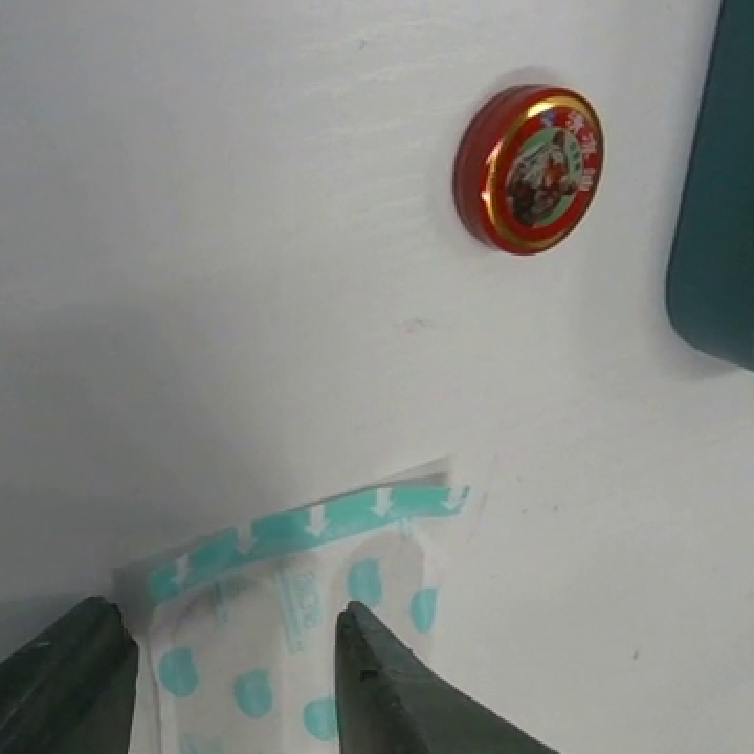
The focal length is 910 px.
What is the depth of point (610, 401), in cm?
18.8
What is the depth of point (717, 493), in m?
0.222
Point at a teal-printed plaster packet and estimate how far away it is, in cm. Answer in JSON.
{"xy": [248, 595], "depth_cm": 16.5}
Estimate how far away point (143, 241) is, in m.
0.127
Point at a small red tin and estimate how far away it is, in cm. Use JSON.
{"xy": [530, 145], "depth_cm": 14.1}
